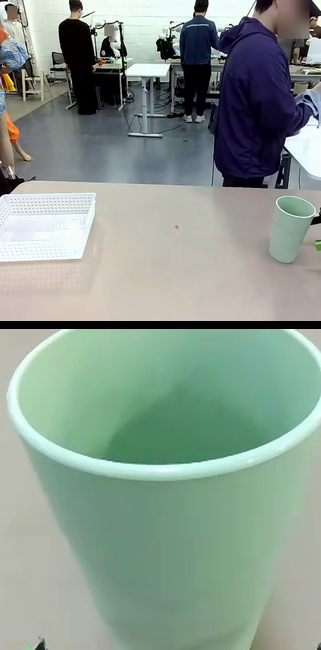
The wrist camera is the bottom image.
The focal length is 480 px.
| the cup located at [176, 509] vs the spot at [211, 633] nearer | The cup located at [176, 509] |
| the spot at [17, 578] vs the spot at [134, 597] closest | The spot at [134, 597] |
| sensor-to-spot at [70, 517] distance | 12 cm |
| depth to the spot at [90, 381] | 16 cm |
